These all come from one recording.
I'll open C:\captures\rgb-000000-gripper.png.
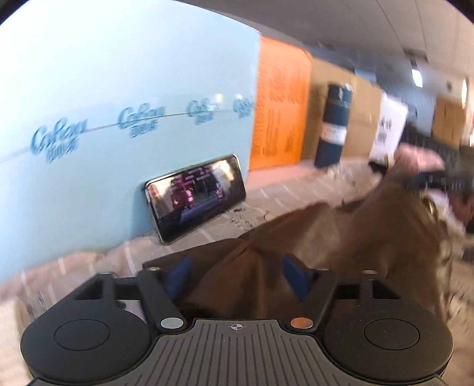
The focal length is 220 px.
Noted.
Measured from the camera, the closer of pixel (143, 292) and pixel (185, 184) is pixel (143, 292).
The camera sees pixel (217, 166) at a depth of 29.6 cm.
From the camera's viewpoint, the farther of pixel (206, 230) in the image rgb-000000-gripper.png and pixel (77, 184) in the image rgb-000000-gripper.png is pixel (206, 230) in the image rgb-000000-gripper.png.
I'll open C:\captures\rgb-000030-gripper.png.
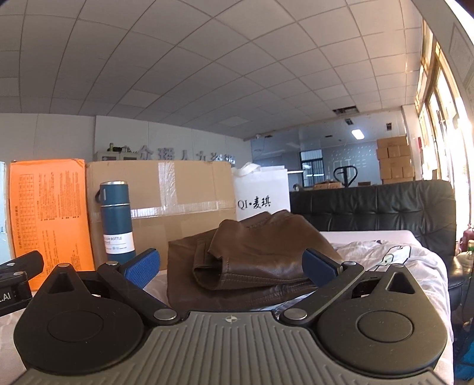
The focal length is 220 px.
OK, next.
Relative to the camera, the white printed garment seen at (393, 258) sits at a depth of 28.5 cm.
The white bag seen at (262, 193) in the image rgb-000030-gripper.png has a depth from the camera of 71.9 cm.
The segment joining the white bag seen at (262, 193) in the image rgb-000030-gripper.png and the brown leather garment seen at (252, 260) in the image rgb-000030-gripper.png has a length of 49.4 cm.
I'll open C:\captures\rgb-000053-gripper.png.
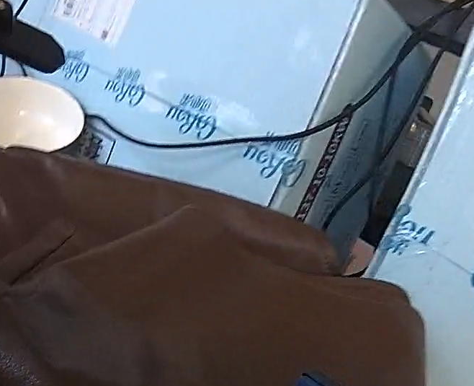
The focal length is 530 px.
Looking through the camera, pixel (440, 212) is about 28.5 cm away.
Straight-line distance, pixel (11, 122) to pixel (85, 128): 6.7 cm.
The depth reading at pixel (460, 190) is 27.7 cm.
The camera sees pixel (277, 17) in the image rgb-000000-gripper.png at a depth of 314.0 cm.
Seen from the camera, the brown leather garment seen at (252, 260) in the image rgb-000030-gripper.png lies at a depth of 23.8 cm.
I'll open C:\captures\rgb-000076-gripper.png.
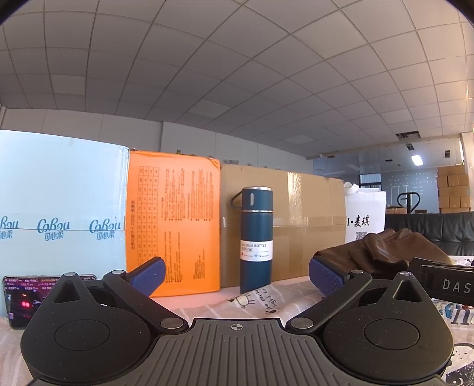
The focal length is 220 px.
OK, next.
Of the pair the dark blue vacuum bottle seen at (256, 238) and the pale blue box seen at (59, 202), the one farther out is the dark blue vacuum bottle.
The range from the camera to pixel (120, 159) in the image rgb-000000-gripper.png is 18.9 cm.
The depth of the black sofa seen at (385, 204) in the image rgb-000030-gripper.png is 122.9 cm.
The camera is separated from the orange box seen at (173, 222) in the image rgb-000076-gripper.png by 40.1 cm.
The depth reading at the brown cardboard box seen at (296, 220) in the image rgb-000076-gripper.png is 53.5 cm.
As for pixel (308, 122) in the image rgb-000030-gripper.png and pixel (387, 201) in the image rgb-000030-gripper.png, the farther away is pixel (308, 122) in the image rgb-000030-gripper.png.
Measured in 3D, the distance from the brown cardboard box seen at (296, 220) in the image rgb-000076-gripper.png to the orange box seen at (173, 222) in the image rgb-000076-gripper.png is 29.8 cm.
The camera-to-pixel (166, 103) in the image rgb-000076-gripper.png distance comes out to 311.2 cm.
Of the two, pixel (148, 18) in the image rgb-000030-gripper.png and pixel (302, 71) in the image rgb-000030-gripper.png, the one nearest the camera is pixel (148, 18) in the image rgb-000030-gripper.png.
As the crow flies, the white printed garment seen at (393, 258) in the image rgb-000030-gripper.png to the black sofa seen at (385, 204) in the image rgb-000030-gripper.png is 122.2 cm.
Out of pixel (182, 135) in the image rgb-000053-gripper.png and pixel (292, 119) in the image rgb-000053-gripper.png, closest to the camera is pixel (292, 119) in the image rgb-000053-gripper.png.
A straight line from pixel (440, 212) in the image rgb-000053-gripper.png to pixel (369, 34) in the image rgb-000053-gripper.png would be 12.0 cm long.
